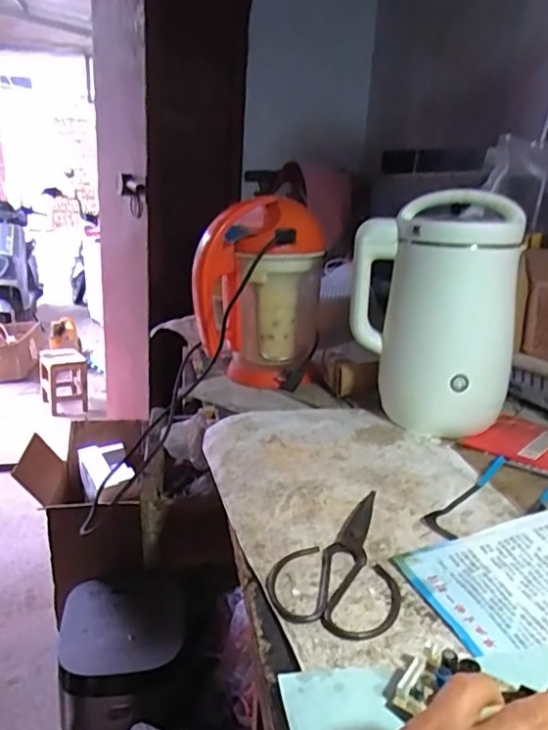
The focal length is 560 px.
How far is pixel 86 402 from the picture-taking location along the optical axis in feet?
8.703

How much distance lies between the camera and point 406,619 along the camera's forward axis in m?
0.426

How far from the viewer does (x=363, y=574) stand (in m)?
0.471

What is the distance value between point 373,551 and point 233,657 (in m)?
0.788

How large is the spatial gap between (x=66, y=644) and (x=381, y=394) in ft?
2.874

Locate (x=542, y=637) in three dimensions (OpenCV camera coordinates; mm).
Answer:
(196, 199, 411)

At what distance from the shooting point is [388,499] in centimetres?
58.4

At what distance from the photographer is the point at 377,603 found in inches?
17.39

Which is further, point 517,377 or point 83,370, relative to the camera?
point 83,370

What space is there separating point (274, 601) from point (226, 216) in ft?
1.940

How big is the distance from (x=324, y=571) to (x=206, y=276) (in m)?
0.530

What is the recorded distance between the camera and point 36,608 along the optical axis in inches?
58.51

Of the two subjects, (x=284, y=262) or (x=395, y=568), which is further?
(x=284, y=262)

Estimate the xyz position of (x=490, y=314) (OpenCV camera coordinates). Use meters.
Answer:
(0.261, -0.061, 0.678)

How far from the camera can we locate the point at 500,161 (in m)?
0.839

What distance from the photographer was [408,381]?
0.734 metres

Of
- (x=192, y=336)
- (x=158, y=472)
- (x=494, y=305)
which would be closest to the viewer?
(x=494, y=305)

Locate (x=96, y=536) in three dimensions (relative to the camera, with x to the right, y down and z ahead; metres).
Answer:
(-0.392, 0.379, 1.243)

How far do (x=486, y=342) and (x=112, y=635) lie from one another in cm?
93.9

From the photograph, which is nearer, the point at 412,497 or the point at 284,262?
the point at 412,497

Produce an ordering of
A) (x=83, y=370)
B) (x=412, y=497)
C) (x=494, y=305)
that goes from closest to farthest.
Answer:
(x=412, y=497)
(x=494, y=305)
(x=83, y=370)

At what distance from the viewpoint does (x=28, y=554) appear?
1679 mm

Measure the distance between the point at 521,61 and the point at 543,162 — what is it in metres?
0.360
